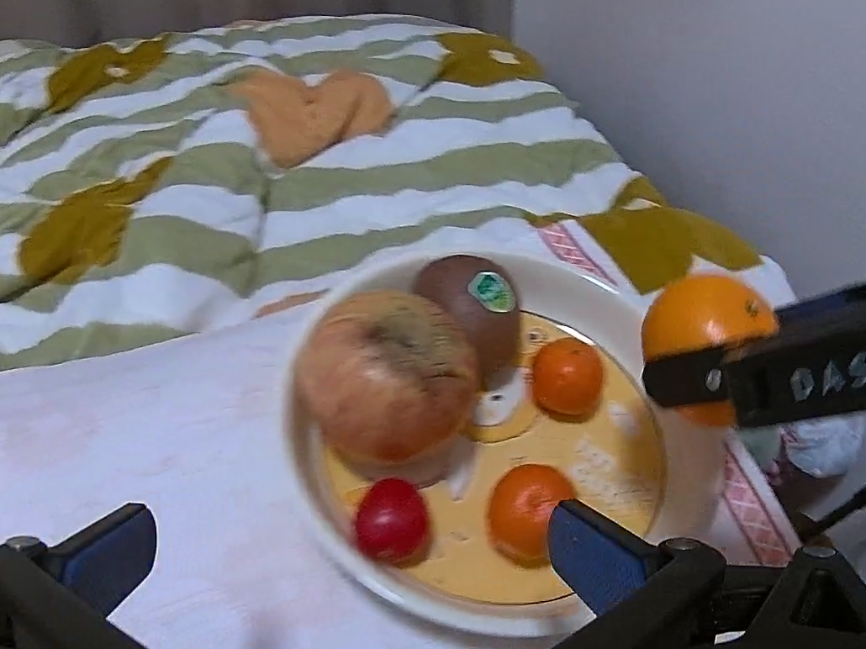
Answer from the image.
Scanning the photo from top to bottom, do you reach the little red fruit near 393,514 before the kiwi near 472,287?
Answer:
no
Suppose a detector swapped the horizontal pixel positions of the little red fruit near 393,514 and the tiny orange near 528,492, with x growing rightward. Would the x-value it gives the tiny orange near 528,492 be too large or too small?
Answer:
too small
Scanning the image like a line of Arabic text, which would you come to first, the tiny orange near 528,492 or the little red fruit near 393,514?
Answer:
the tiny orange
